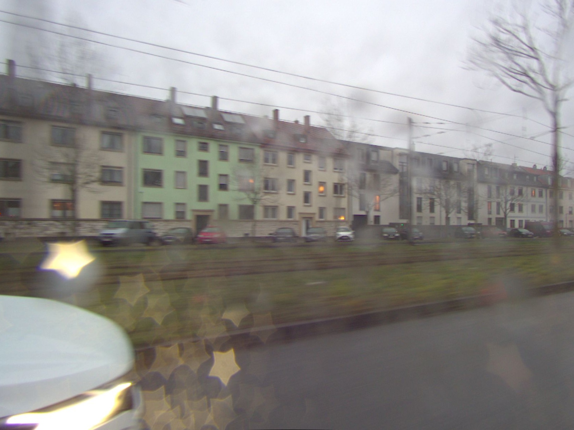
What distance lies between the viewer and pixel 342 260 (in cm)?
1178

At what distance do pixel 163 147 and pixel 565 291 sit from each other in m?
34.6

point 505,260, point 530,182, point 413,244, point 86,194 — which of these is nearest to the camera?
point 505,260

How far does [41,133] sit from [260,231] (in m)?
22.4

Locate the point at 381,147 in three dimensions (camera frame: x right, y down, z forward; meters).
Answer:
(14.03, -9.63, 52.33)

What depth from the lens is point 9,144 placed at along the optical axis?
2976cm

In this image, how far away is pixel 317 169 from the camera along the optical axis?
44780 mm

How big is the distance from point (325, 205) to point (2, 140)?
32805mm

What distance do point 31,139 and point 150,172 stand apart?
37.9 feet

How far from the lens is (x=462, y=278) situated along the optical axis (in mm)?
7469

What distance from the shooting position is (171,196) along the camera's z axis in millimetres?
35973

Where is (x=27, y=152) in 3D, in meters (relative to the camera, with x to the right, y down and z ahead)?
(-21.94, -5.12, 30.30)

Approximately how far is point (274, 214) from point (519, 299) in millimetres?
35829

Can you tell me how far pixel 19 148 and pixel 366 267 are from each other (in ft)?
107

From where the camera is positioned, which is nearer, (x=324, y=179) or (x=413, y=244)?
(x=413, y=244)

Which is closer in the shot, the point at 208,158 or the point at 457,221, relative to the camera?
the point at 208,158

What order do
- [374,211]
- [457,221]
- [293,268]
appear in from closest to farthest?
[293,268]
[374,211]
[457,221]

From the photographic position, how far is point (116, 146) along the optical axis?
33836 mm

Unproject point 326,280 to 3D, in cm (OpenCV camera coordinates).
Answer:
(86, 138, 767)

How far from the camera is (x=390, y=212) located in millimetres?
50963

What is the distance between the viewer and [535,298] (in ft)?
22.1

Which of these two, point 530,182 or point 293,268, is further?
point 530,182

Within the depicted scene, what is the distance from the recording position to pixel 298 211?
1702 inches
